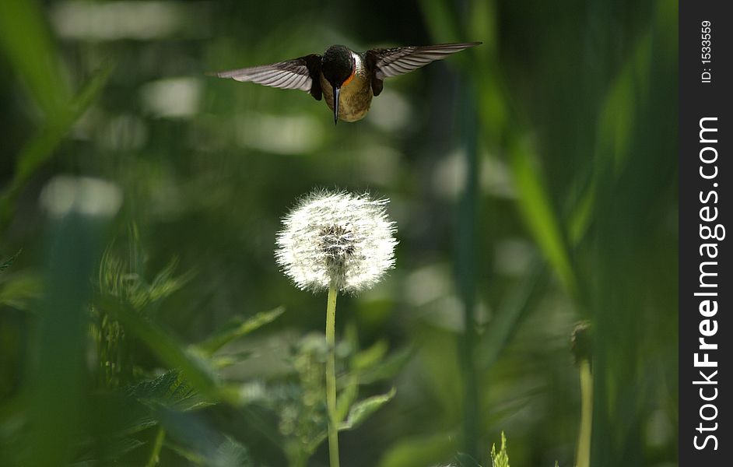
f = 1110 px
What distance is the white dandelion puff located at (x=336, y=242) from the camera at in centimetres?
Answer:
44.9 cm
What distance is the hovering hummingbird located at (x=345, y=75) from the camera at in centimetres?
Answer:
45.5 cm
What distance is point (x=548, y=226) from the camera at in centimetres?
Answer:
39.7 cm
